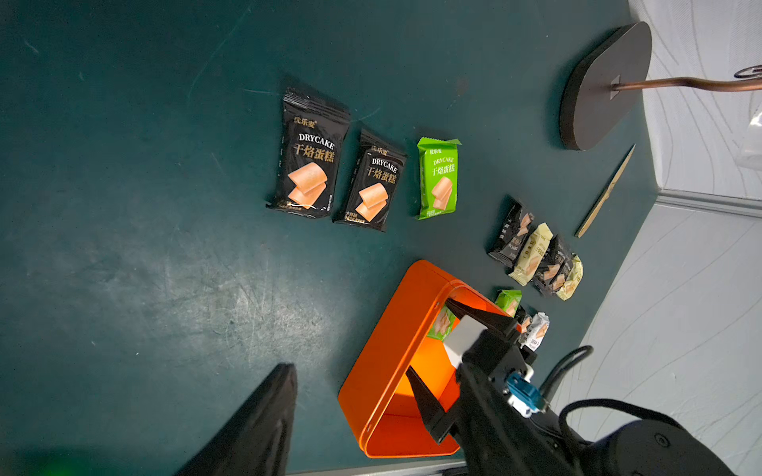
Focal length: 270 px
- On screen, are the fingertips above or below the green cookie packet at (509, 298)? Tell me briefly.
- In the photo, the fingertips are below the green cookie packet at (509, 298).
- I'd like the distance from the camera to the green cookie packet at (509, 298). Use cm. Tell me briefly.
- It's roughly 39.5 cm from the lens.
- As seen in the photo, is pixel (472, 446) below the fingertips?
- Yes.
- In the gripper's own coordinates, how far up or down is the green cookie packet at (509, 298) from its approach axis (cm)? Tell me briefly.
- Move the gripper 17.4 cm down.
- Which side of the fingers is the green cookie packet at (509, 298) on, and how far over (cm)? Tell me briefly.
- About 19.6 cm right.
